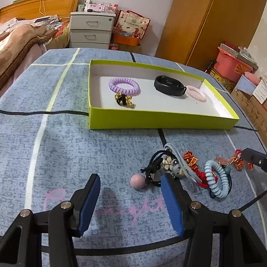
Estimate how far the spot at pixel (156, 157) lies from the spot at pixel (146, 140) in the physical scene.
Approx. 2.8 centimetres.
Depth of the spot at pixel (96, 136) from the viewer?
Approx. 16.6 centimetres.
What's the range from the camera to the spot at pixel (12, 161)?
Approx. 11.4 centimetres.
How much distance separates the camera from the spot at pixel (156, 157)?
Approx. 16.5 centimetres.
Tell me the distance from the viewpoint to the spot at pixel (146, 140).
Approx. 18.3 centimetres.
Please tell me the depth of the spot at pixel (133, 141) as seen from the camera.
Approx. 17.6 centimetres.
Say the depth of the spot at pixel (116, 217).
Approx. 11.4 centimetres.
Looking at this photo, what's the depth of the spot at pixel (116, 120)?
Approx. 16.8 centimetres.
